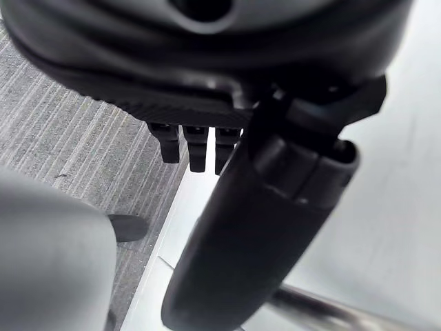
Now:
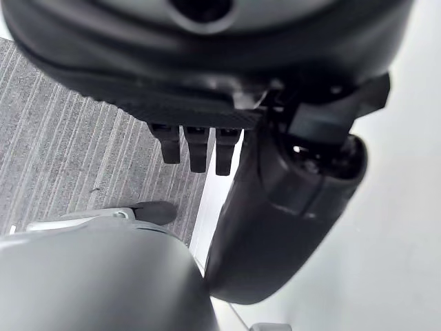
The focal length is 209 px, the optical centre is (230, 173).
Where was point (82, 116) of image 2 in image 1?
[64, 102]
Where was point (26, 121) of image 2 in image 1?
[4, 98]
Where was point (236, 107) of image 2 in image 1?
on the gripper
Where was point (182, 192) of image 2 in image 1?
[155, 191]
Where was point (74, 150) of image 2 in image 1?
[47, 133]
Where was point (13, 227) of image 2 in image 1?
out of view
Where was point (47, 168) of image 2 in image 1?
[14, 146]
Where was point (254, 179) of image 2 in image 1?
on the gripper
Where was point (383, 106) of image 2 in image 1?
on the gripper
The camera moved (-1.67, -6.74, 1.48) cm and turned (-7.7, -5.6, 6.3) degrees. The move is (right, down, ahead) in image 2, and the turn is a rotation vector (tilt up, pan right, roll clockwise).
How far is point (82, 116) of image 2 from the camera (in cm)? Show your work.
Same point in image 1: (64, 102)
Lens distortion: small
Corrected for the turn = (64, 102) rotated by (7.7, 5.6, -6.3) degrees = (80, 93)
Parallax in y = 93 − 116 = -23 px
Pixels from centre = 93 − 173 = -80 px
Depth = (focal length × move down − pixels from centre × move ahead) ÷ parallax = (209 × (-6.74) − (-80) × 1.48) ÷ (-23) = (-1408.66 − (-118.4)) ÷ (-23) = -1290.26 ÷ (-23) = 56.1 cm
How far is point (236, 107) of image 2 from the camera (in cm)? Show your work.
Same point in image 1: it moves with the camera, so can't triangulate
Estimated depth ≈ 6.1 cm
